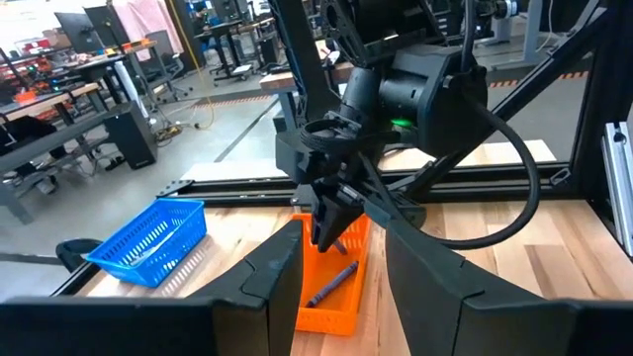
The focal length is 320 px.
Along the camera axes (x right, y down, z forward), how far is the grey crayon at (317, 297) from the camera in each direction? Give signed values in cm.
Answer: (-0.1, 13.9, 38.1)
